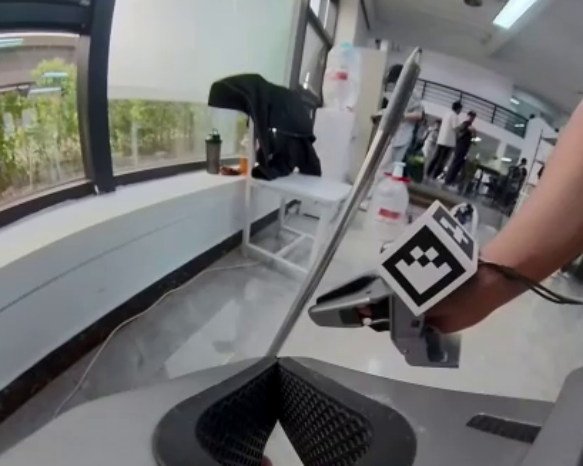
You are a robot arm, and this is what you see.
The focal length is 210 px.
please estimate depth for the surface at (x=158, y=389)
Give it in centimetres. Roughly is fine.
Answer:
6 centimetres
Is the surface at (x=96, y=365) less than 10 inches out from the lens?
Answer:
nope
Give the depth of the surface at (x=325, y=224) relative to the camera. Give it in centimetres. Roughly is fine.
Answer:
84 centimetres
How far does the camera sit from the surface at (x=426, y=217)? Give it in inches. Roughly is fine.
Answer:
6 inches
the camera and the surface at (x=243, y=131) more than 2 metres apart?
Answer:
nope
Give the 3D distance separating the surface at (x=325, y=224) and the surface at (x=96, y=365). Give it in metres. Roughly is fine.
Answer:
0.92 metres
